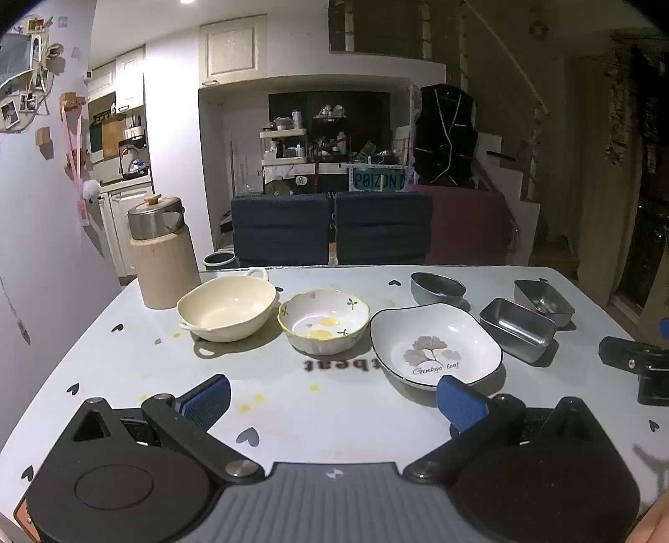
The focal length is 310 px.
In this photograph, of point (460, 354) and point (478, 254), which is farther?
point (478, 254)

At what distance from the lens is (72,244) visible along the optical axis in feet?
2.620

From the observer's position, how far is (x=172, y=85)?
1.570 m

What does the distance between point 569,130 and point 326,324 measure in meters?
2.978

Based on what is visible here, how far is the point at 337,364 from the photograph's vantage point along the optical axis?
17.90 inches

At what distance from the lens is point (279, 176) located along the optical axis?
6.803 feet

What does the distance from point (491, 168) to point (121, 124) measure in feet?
10.564

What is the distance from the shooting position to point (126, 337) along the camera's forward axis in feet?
1.628

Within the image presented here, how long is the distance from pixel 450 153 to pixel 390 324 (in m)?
1.847

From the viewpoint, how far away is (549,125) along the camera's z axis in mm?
1810

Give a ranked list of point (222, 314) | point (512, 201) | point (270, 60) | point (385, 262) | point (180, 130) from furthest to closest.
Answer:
point (512, 201) → point (180, 130) → point (270, 60) → point (385, 262) → point (222, 314)

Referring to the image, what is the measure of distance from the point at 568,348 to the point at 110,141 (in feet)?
11.381

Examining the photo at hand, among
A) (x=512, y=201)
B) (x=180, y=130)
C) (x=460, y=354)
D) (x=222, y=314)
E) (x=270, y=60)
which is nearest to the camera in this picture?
(x=460, y=354)

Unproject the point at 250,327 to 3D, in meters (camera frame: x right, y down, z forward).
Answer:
(-0.134, 0.037, 0.475)

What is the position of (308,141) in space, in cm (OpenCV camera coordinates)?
(-19.6, -119.1, 204.3)

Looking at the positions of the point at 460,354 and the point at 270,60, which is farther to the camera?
the point at 270,60

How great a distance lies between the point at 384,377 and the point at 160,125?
2.332 meters

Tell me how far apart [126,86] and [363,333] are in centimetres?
267.2

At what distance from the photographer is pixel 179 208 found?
54.6 centimetres

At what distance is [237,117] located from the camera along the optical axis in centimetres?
211.3

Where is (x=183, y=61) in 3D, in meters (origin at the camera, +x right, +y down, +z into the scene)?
(-1.071, -1.711, 1.480)

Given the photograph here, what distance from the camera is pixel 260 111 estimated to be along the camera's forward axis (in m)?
2.103

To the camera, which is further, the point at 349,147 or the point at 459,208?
the point at 349,147
